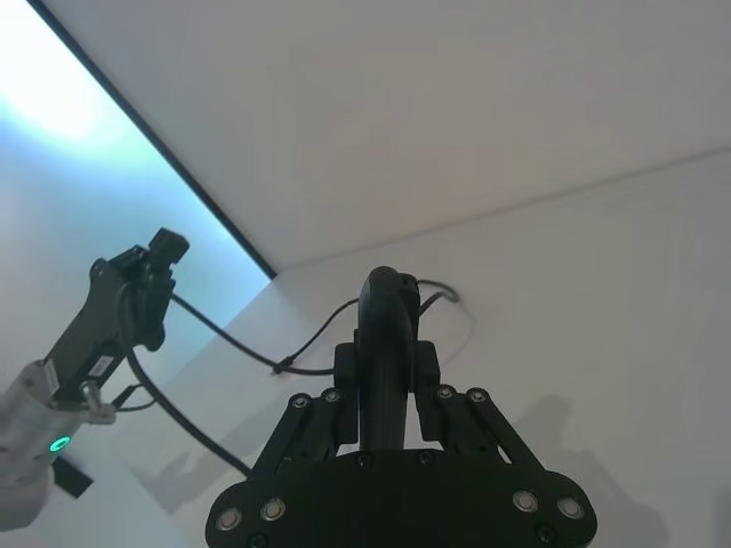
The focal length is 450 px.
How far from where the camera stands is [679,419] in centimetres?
24.2

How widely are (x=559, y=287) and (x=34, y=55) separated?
3.212ft

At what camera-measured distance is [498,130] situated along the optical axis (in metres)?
0.473

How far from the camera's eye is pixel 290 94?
1.947 feet

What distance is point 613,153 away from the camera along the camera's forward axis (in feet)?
1.421

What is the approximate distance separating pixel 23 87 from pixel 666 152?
1048mm

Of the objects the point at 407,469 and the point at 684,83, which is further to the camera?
the point at 684,83

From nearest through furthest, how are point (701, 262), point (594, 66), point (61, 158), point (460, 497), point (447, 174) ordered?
point (460, 497) → point (701, 262) → point (594, 66) → point (447, 174) → point (61, 158)

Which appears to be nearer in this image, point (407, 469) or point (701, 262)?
point (407, 469)

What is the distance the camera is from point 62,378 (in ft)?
1.103

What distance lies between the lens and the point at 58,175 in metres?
0.920

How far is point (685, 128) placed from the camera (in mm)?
387

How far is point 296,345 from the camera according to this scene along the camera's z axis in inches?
23.36

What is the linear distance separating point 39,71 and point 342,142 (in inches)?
25.57

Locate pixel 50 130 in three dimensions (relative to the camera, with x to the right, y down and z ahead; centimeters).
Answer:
(-62.6, -28.4, 87.8)

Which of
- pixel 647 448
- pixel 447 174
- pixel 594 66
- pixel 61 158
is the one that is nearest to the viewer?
pixel 647 448

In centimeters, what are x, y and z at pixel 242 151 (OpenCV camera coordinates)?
(-21.0, -20.6, 75.1)

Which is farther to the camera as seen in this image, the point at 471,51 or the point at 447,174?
the point at 447,174

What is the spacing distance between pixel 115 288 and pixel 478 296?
0.304 meters

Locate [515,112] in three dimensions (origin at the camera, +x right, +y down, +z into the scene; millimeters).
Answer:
(149, -163, 450)

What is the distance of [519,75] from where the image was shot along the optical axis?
0.425 m

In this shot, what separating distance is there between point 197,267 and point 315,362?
62.6 cm

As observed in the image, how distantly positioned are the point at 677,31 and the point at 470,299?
269mm
